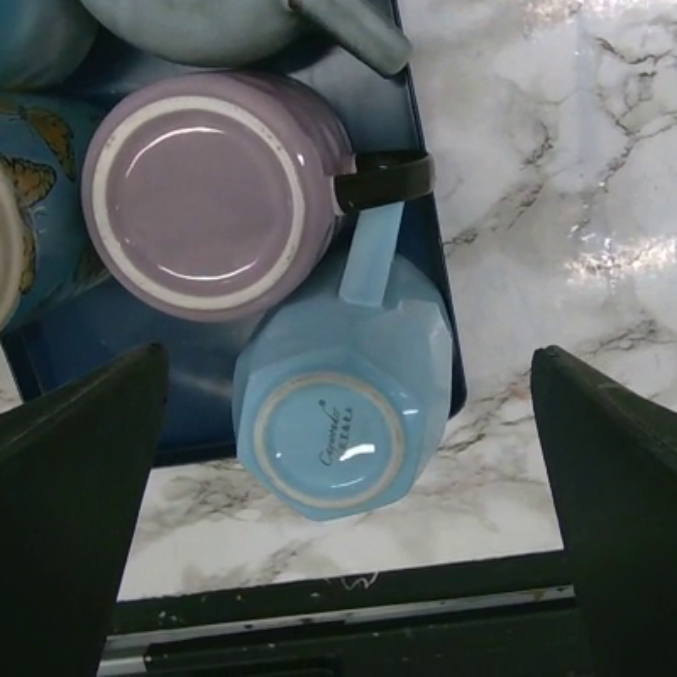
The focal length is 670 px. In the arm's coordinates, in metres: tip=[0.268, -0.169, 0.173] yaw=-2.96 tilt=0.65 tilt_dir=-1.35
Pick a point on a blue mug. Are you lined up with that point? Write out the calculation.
Blue mug: pixel (342, 373)
Spot straight below the gripper: (364, 283)
Offset right in the picture ≈ -0.005 m
Offset up in the picture ≈ -0.021 m
Picture right, in the arm's axes = (cos(yaw), sin(yaw)) = (cos(-2.96), sin(-2.96)) = (-0.984, -0.181)
Picture up, in the arm's axes = (-sin(yaw), cos(yaw)) = (0.181, -0.984)
Move = offset right × picture right + offset up × picture up = -0.005 × (-0.984, -0.181) + (-0.021) × (0.181, -0.984) = (0.001, 0.022) m
Goal = tip + move = (0.268, -0.169) + (0.001, 0.022) = (0.269, -0.147) m
Length of the move = √(0.001² + 0.022²) = 0.022 m
Lined up (within 0.02 m)? 0.022 ≥ 0.02, so no
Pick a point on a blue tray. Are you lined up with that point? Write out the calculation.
Blue tray: pixel (93, 329)
Spot straight below the gripper: (364, 283)
Offset right in the picture ≈ -0.136 m
Offset up in the picture ≈ -0.042 m
Picture right, in the arm's axes = (cos(yaw), sin(yaw)) = (cos(-2.96), sin(-2.96)) = (-0.984, -0.181)
Picture up, in the arm's axes = (-sin(yaw), cos(yaw)) = (0.181, -0.984)
Move = offset right × picture right + offset up × picture up = -0.136 × (-0.984, -0.181) + (-0.042) × (0.181, -0.984) = (0.126, 0.066) m
Goal = tip + move = (0.268, -0.169) + (0.126, 0.066) = (0.394, -0.103) m
Length of the move = √(0.126² + 0.066²) = 0.142 m
Lined up (within 0.02 m)? 0.142 ≥ 0.02, so no
